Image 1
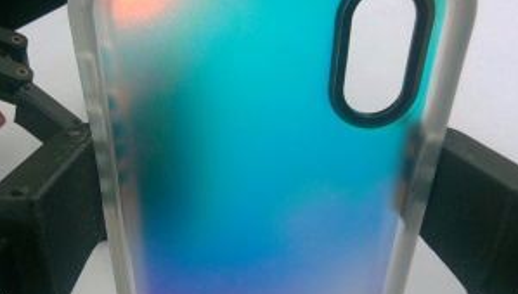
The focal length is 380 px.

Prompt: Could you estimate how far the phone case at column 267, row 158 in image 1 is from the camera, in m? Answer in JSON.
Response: {"answer_m": 0.09}

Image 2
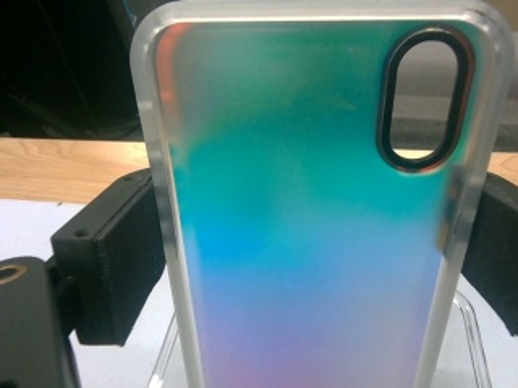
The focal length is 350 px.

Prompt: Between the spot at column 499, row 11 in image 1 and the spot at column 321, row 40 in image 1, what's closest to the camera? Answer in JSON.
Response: {"answer": "spot at column 321, row 40 in image 1"}

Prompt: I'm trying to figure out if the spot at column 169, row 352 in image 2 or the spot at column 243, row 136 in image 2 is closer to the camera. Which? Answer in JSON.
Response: {"answer": "spot at column 243, row 136 in image 2"}

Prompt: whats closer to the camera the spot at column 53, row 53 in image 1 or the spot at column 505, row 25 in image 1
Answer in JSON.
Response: {"answer": "spot at column 505, row 25 in image 1"}

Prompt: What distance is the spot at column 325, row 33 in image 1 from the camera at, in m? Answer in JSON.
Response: {"answer_m": 0.08}

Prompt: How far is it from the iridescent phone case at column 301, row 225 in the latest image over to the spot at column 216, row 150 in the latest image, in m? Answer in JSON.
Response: {"answer_m": 0.03}

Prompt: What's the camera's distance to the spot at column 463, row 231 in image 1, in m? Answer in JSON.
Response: {"answer_m": 0.08}

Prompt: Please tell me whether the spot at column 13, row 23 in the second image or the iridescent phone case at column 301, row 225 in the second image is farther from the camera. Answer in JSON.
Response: {"answer": "spot at column 13, row 23 in the second image"}

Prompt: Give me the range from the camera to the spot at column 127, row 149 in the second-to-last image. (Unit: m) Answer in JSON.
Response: {"answer_m": 0.09}

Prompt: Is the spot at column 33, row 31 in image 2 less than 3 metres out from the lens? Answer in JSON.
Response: {"answer": true}

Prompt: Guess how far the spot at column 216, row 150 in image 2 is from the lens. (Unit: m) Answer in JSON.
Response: {"answer_m": 0.08}

